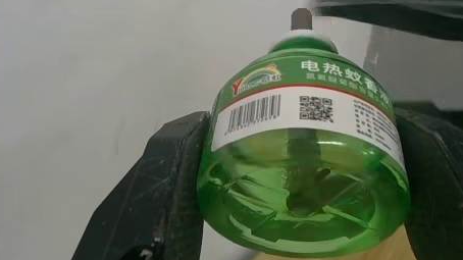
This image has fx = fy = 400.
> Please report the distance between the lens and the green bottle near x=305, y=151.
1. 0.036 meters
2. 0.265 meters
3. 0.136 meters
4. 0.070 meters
4
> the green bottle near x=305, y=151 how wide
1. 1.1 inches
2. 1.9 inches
2
